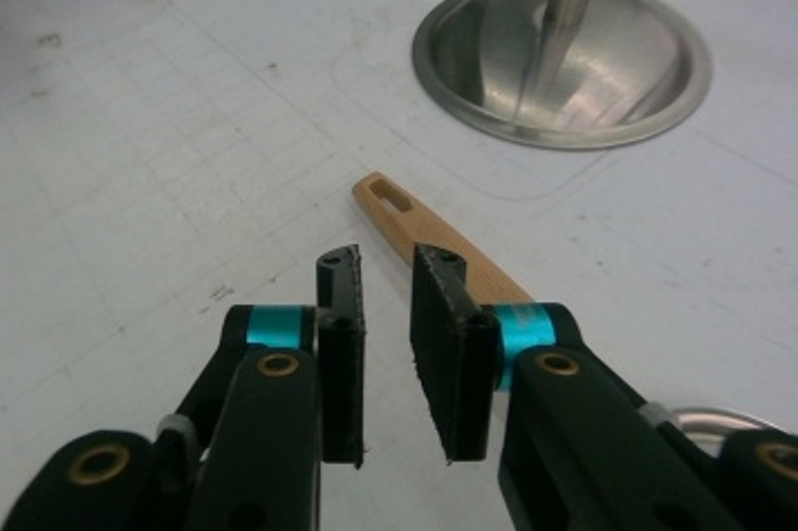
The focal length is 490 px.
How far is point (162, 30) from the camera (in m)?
0.304
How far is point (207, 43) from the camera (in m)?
0.291
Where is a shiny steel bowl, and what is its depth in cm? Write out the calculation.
Position in the image: (561, 72)
Opposite edges: (418, 75), (709, 75)
Apparent size = 709 - 418 = 291 px
True size ≈ 14.0 cm
Distance from the camera = focal length · true size / apparent size = 490 · 14.0 / 291 = 23.6 cm
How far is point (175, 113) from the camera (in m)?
0.258
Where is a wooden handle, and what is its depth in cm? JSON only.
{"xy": [406, 222], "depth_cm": 18.8}
